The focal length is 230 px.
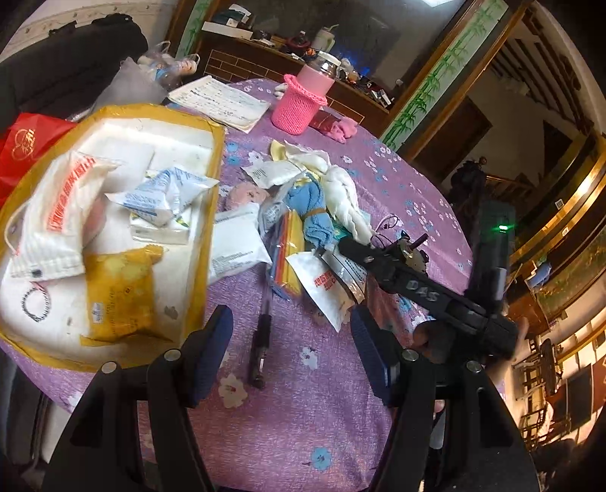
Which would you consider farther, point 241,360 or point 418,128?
point 418,128

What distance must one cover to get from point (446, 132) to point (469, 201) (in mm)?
1353

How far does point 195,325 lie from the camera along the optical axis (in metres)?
0.117

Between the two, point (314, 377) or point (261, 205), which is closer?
point (314, 377)

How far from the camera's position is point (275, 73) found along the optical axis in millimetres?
944

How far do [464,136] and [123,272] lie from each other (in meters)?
4.383

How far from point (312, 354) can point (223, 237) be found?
0.416ft

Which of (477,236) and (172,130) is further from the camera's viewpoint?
(172,130)

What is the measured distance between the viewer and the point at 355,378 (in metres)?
0.189

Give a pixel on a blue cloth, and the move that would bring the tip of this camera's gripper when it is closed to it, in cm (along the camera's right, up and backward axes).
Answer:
(313,212), offset (2.1, 7.2, -10.4)

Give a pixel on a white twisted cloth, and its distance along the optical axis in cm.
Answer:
(345, 197), 26.4 cm

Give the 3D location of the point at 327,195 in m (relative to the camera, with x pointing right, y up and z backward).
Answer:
(0.041, 0.063, -0.269)

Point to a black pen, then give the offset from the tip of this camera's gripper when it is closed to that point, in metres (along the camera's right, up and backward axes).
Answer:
(261, 337), offset (-0.024, -0.036, -0.046)

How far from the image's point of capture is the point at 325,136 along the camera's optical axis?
0.499m

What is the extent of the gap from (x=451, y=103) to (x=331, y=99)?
708mm

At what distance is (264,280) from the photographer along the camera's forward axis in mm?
211

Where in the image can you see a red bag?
(27, 148)

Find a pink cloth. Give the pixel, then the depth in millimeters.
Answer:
(341,129), 529 millimeters

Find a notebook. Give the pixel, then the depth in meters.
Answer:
[224, 102], 0.372 meters

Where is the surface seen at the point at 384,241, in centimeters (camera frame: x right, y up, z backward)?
(14.2, 1.2, -34.4)

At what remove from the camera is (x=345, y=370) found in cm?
19.1

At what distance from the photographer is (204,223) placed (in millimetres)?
171

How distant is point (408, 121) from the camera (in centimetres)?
112.9
